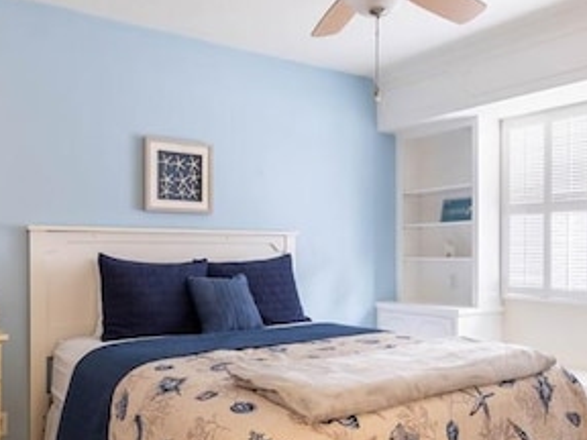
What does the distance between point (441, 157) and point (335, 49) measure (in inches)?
53.4

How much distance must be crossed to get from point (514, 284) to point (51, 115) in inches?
125

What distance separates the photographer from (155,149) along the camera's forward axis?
3642mm

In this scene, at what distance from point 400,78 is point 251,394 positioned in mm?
3189

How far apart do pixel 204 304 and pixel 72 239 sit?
833 mm

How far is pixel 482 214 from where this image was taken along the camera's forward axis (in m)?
4.26

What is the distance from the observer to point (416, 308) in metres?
4.34

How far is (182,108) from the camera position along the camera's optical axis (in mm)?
3786

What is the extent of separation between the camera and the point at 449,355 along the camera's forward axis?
2.28 meters

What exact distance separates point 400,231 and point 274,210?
1.21 metres

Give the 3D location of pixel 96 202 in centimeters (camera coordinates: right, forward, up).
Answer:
(-109, 347, 9)

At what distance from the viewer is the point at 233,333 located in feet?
9.82

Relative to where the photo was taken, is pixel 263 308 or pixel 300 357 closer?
pixel 300 357

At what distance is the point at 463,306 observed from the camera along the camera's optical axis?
14.4 ft

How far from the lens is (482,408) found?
198 cm

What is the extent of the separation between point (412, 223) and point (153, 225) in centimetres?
218

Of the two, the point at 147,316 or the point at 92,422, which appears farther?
the point at 147,316

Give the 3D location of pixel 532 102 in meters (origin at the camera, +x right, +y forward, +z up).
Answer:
(1.53, 3.90, 0.74)

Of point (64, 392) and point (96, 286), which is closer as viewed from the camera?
point (64, 392)

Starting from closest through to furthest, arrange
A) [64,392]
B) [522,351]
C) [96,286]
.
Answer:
[522,351], [64,392], [96,286]

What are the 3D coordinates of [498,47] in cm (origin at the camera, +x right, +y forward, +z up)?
(126, 379, 105)

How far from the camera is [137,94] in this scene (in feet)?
11.9

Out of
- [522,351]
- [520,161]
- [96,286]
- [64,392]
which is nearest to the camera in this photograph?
[522,351]
